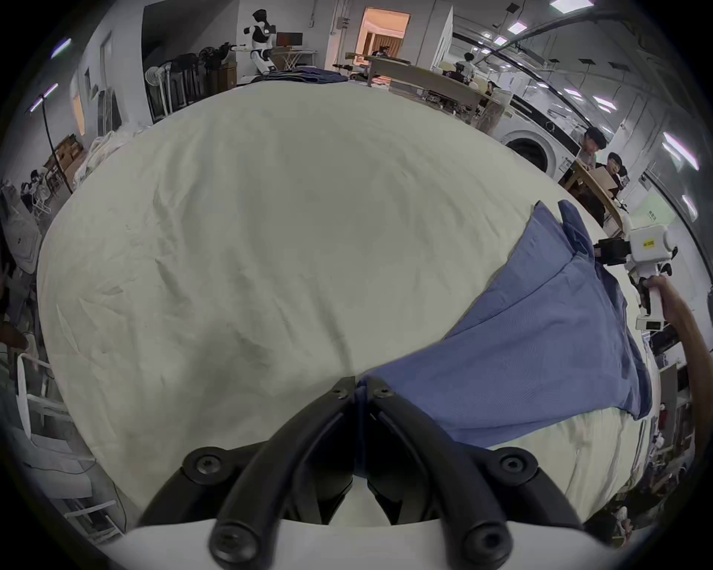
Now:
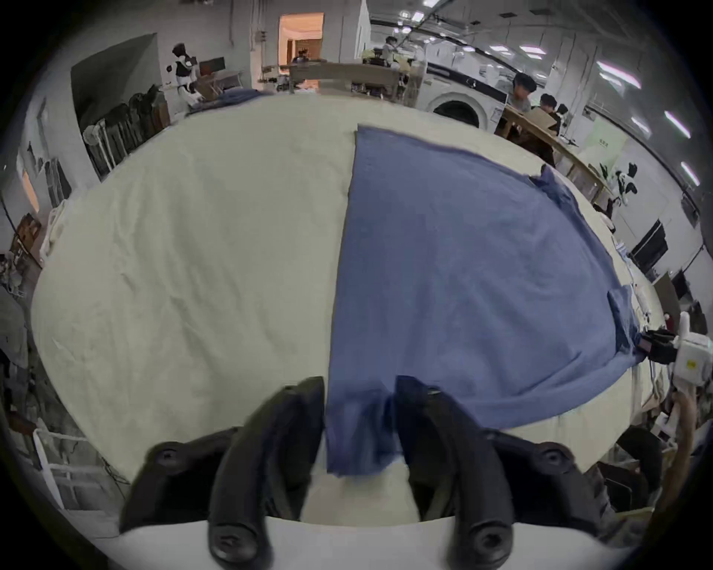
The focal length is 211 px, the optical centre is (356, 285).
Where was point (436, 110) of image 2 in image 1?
[509, 142]
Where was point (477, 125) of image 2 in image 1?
[545, 170]
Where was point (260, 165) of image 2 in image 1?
[361, 165]
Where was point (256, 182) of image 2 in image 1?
[359, 189]
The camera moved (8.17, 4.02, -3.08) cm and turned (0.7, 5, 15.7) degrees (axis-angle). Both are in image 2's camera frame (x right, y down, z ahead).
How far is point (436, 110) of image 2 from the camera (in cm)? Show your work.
In image 1: (509, 142)
Lens distortion: too large to triangulate
Depth by eye ≈ 97.3 cm
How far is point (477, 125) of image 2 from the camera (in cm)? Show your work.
In image 1: (545, 170)
Lens distortion: too large to triangulate
Depth by eye ≈ 98.9 cm
